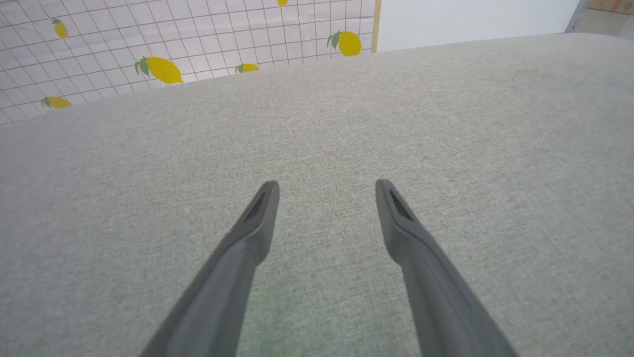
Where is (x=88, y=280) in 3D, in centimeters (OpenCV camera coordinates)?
(-13.0, 5.8, 13.6)

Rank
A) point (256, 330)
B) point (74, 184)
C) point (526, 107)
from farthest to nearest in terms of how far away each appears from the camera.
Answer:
point (526, 107)
point (74, 184)
point (256, 330)

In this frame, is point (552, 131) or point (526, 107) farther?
point (526, 107)

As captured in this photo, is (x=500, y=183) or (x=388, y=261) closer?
(x=388, y=261)

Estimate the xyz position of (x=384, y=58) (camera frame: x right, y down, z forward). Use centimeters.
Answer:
(9.1, -16.1, 32.5)

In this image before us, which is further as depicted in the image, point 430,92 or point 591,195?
point 430,92

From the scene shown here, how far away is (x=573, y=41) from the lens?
1.155 ft

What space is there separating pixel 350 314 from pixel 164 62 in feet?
2.865

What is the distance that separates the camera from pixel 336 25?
0.765m

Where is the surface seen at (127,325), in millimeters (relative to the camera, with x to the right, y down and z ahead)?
(-95, 74, 121)

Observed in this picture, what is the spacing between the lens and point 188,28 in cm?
67.5

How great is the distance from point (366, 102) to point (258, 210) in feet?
0.612

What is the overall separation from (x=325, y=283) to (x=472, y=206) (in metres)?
0.105

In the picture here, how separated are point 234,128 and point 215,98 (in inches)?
2.99

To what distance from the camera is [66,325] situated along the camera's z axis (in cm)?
12.2

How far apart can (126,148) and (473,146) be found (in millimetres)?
293

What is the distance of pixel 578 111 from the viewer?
217mm

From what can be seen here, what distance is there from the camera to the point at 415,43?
1.041 meters

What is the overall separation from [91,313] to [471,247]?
0.209m

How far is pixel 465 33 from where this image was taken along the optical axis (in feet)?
3.555

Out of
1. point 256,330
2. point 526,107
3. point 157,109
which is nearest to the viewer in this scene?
point 256,330

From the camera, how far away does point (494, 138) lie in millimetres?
196

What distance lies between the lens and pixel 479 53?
0.328 m
